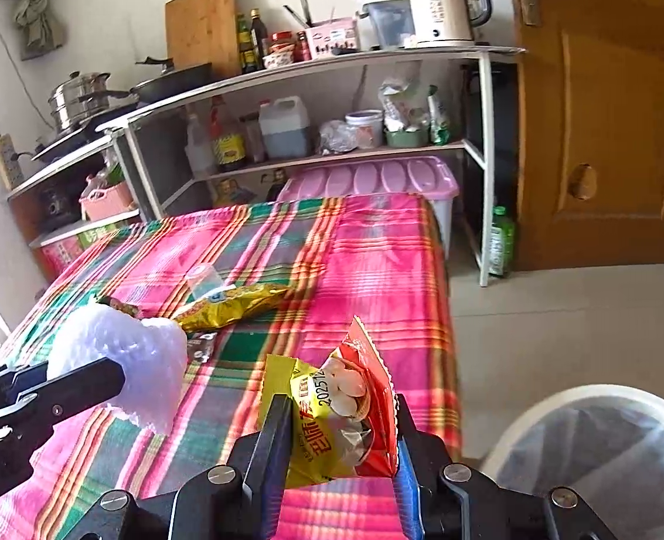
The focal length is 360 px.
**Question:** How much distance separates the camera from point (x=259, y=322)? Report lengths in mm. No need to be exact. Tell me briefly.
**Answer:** Around 309 millimeters.

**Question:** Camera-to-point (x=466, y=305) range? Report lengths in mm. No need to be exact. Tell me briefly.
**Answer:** 1034 millimeters, roughly.

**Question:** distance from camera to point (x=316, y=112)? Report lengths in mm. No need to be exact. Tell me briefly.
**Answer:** I'd say 1255 millimeters.

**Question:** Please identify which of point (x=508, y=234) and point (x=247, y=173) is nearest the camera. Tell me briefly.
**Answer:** I'd say point (x=508, y=234).

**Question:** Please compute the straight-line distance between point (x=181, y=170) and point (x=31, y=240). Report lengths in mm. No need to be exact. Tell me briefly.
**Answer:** Around 762 millimeters, point to point.

